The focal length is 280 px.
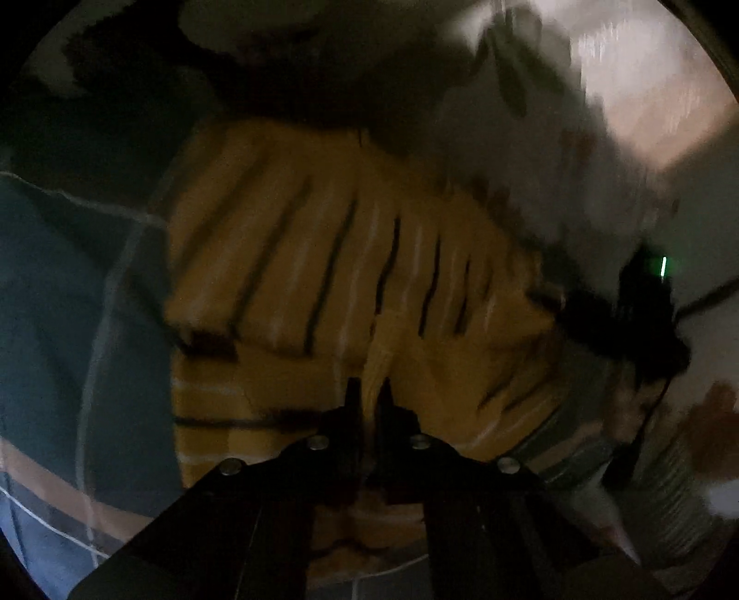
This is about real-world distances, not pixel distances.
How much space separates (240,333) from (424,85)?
0.966 ft

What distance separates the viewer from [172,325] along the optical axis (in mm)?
122

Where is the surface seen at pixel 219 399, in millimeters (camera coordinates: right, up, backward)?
(-78, -46, -127)

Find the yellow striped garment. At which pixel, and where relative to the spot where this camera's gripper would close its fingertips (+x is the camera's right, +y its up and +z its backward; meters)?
(333, 258), offset (-0.024, 0.067, -0.048)

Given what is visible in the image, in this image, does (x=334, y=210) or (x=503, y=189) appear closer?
(x=334, y=210)

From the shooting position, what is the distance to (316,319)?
0.16 metres

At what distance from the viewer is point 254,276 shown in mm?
146

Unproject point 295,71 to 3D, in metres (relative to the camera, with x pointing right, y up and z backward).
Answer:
(-0.070, 0.223, -0.191)

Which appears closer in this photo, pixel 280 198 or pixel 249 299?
pixel 249 299

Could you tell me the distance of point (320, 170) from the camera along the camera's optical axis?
0.667ft

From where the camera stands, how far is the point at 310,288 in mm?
163

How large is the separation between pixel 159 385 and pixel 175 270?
0.207 feet

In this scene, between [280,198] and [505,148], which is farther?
[505,148]

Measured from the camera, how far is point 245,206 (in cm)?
15.7

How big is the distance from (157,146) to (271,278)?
0.16 metres

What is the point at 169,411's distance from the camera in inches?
4.66

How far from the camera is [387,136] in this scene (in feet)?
0.98

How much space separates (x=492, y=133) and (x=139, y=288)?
0.35 meters

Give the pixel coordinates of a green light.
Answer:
(663,267)

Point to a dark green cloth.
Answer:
[69,300]
